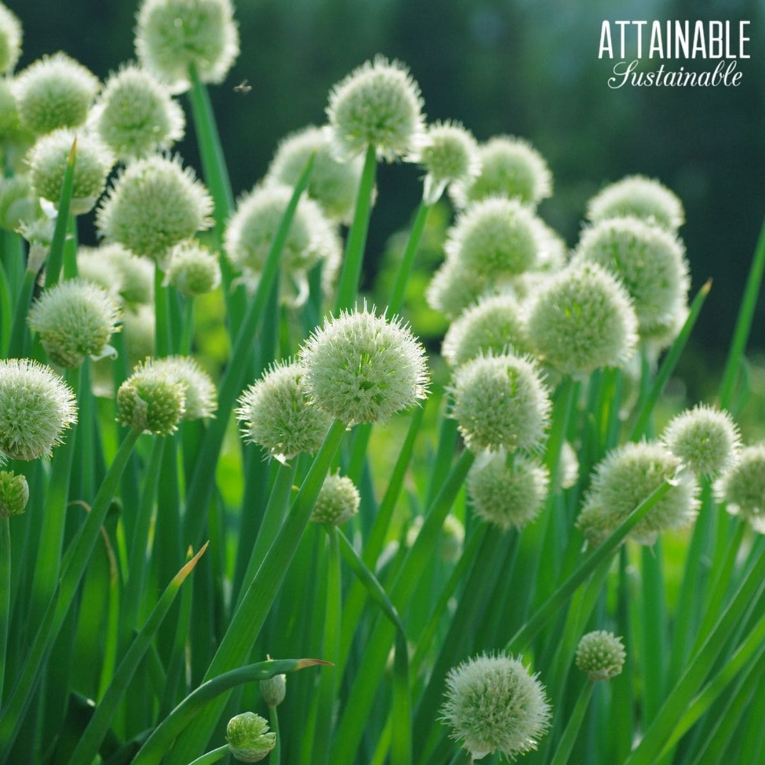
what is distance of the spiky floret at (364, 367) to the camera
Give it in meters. 0.611 meters
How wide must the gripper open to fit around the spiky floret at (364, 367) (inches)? 2.1 inches
